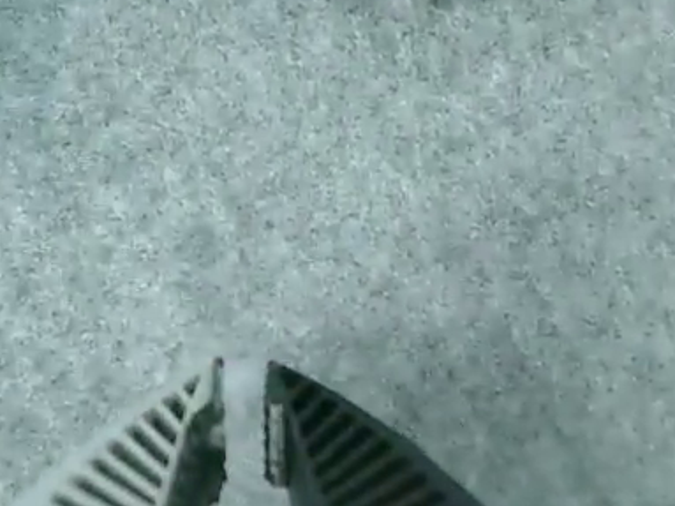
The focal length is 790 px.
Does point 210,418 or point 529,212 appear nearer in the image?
point 210,418

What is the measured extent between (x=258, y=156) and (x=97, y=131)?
0.154 ft

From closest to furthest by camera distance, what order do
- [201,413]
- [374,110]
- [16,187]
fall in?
[201,413] < [16,187] < [374,110]

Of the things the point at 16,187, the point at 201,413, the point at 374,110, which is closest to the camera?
the point at 201,413

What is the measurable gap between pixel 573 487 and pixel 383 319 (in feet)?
0.25

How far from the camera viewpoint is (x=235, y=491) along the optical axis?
219 millimetres

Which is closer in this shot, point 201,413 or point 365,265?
point 201,413

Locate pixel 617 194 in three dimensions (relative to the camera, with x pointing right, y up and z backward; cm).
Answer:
(8.9, 1.9, -26.1)

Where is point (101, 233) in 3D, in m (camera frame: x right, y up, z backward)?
(-0.067, 0.005, -0.221)

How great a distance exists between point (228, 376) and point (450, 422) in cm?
6.7

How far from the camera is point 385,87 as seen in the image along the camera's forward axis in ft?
0.81

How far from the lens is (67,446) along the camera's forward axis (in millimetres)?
211

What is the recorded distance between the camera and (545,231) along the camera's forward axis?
25.3cm

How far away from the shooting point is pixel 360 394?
0.759ft

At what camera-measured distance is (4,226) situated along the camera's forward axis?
216mm

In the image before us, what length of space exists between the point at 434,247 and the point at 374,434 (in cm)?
13.6

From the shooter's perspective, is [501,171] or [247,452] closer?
[247,452]

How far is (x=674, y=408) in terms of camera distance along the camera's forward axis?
25.4 cm

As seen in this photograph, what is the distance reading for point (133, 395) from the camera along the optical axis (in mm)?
217

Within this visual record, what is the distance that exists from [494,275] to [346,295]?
4.7cm

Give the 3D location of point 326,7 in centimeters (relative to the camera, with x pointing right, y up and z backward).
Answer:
(-0.3, 7.6, -24.8)

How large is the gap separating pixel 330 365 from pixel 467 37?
0.372 ft

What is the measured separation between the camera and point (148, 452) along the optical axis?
0.351ft
